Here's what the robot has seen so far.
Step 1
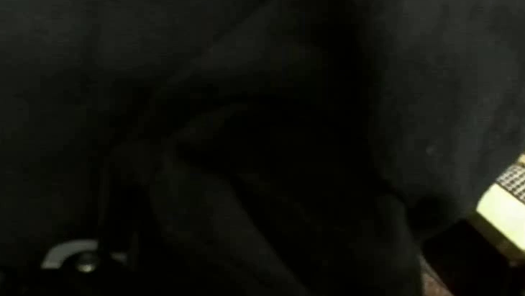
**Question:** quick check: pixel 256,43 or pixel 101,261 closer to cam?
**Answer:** I'd say pixel 101,261.

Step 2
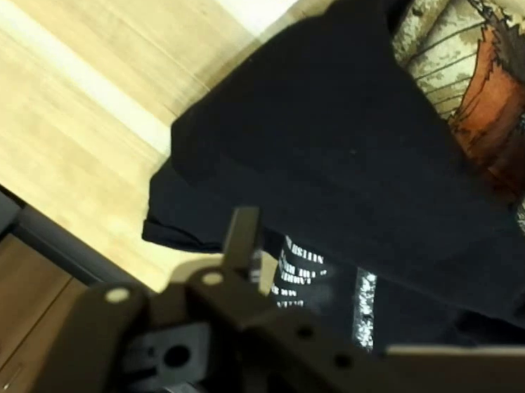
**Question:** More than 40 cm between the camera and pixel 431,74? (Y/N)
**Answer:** N.

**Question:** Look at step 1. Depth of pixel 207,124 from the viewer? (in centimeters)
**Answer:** Looks like 15.1 cm.

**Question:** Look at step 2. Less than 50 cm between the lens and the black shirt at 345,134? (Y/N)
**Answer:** Y.

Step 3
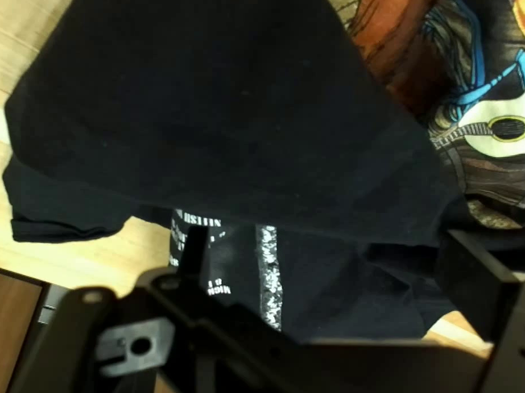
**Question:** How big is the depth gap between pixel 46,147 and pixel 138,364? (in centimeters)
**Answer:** 6.7 cm behind.

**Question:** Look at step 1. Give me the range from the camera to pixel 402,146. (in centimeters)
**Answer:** 14.1 cm or so.

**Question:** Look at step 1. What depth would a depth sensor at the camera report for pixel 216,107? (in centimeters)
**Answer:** Looks like 15.2 cm.

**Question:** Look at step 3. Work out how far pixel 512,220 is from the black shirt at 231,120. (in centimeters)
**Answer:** Around 17.3 cm, point to point.

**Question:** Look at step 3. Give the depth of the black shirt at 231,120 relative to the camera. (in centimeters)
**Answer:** 16.7 cm from the camera.

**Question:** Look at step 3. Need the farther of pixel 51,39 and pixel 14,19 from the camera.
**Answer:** Looks like pixel 14,19.

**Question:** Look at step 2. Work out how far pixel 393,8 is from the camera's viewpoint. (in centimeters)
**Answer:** About 23.1 cm from the camera.

